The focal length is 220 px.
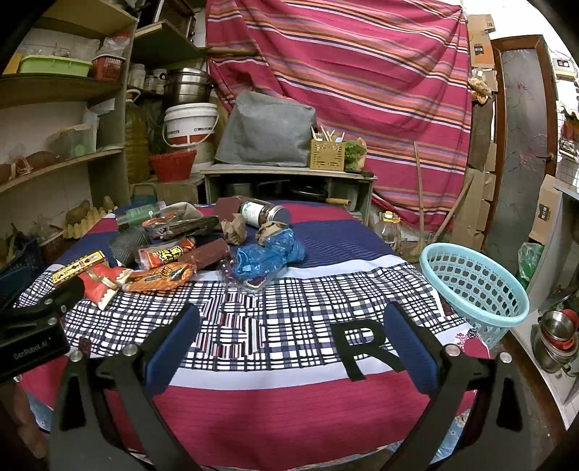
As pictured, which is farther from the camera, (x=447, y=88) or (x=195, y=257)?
(x=447, y=88)

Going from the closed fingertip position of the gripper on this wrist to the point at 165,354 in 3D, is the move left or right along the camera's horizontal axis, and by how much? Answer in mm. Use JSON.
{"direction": "left", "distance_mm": 49}

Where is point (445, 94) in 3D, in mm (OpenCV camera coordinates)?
(1111, -1032, 1049)

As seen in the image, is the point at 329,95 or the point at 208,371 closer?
the point at 208,371

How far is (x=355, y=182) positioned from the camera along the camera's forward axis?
3.200 feet

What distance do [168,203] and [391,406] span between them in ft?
3.06

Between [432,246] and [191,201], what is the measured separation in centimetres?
80.0

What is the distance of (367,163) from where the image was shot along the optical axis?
129.1 cm

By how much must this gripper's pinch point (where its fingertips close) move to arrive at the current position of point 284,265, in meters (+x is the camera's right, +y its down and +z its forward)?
(-0.010, 0.003, 0.190)

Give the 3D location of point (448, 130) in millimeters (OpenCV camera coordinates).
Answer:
(1134, -774, 1162)

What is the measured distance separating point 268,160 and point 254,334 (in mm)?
896

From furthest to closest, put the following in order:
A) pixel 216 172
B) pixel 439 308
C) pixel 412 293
1. pixel 216 172
2. pixel 412 293
3. pixel 439 308

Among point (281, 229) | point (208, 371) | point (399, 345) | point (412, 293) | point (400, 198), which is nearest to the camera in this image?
point (399, 345)

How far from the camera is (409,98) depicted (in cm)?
108.5

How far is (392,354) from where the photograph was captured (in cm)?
18.5

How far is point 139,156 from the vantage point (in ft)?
2.81

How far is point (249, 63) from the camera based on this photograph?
0.98 m

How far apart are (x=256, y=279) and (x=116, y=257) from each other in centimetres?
24.1

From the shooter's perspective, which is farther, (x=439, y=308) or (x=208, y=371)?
(x=439, y=308)

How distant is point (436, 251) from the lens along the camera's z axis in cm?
38.2

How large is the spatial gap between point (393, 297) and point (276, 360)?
166 millimetres

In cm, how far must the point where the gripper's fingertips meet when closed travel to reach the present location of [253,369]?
9.8

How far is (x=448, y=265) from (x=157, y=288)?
0.54m

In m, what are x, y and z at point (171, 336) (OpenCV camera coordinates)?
(-0.049, 0.040, 0.076)

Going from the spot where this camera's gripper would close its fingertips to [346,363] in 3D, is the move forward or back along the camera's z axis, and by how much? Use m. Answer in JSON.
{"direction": "forward", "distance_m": 0.051}

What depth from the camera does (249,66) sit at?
0.98 m

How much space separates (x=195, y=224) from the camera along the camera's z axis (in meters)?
0.35
